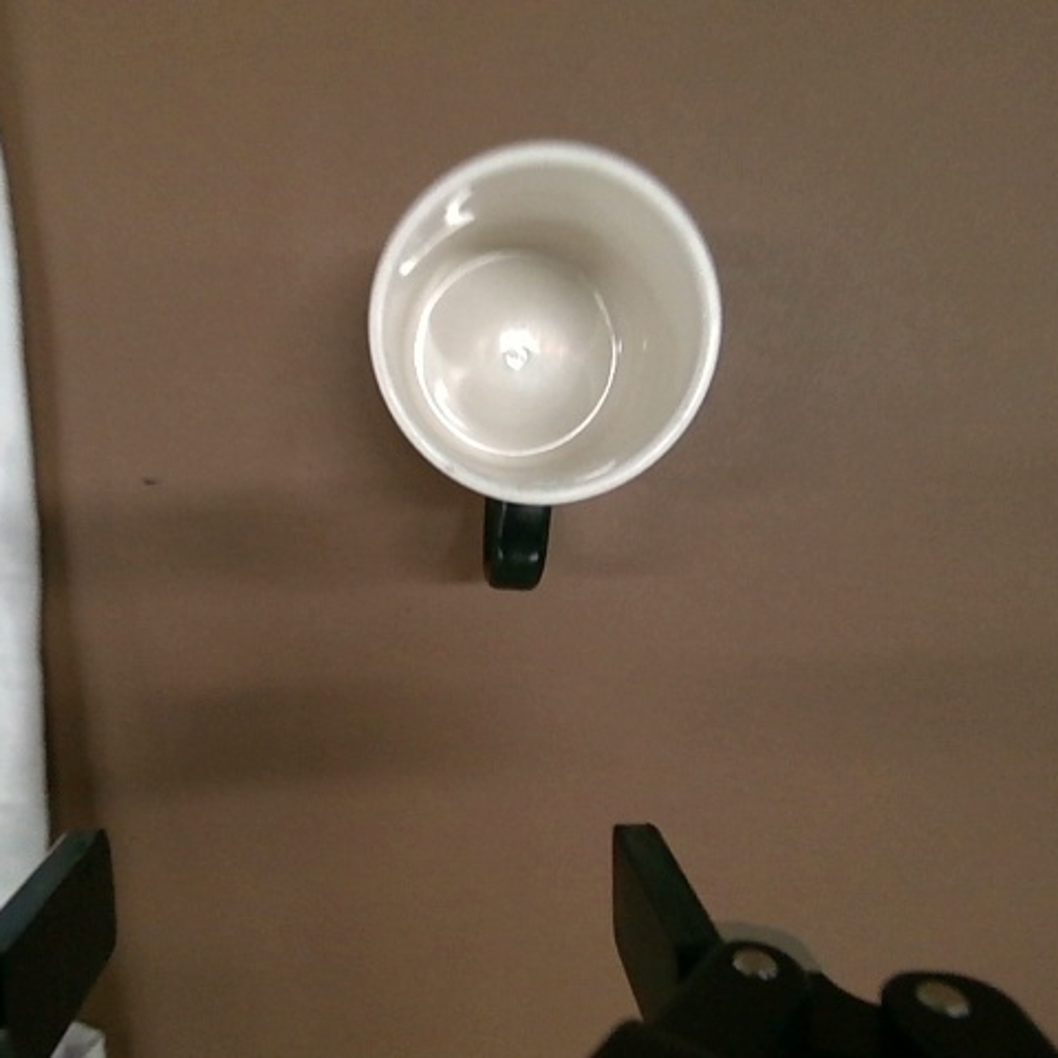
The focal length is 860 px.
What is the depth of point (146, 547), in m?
0.33
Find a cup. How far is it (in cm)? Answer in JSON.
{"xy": [549, 314], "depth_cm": 30.5}
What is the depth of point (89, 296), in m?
0.32
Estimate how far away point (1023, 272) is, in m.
0.30
